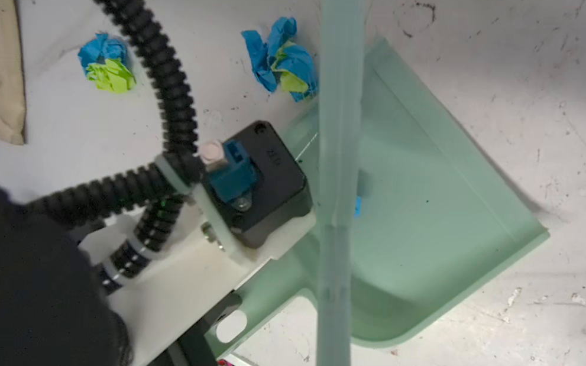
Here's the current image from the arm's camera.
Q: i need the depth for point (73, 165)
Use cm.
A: 41.7 cm.
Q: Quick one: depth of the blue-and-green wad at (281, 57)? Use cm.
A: 27.3 cm.
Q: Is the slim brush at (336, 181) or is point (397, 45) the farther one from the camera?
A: Point (397, 45).
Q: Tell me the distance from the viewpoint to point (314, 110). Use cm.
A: 27.8 cm.
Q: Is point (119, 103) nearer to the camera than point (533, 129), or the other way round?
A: Point (533, 129).
